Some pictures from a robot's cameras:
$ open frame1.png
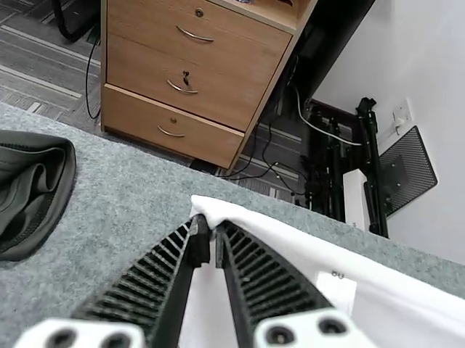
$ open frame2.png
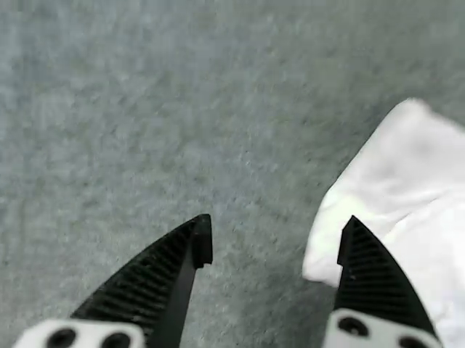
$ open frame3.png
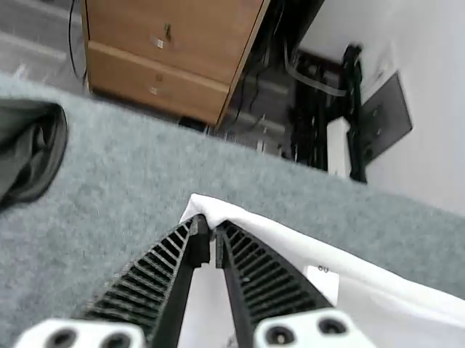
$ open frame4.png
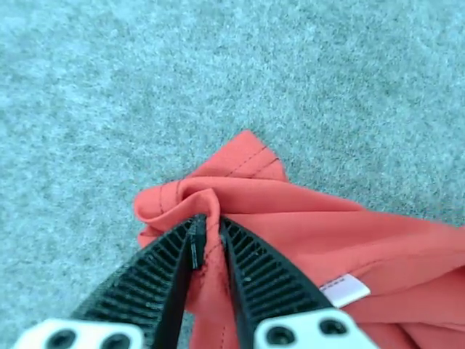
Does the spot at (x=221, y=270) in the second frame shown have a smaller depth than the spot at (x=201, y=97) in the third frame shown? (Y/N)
Y

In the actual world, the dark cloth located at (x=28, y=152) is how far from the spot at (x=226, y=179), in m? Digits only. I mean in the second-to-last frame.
0.20

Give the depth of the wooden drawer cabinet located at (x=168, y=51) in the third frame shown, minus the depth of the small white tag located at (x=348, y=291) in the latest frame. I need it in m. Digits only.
0.91

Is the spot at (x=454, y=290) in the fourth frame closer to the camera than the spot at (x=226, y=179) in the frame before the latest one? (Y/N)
Y

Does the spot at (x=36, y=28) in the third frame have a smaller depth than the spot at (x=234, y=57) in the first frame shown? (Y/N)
N

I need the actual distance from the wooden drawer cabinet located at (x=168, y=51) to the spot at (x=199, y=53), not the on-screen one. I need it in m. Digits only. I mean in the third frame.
0.10

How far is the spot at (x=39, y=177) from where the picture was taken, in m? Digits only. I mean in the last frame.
0.13

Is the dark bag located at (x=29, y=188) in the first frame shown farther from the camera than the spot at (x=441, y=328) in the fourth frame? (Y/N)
Y

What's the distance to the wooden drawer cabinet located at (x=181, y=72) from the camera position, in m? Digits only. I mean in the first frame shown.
0.96

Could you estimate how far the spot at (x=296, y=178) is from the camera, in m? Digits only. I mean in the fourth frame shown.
0.15

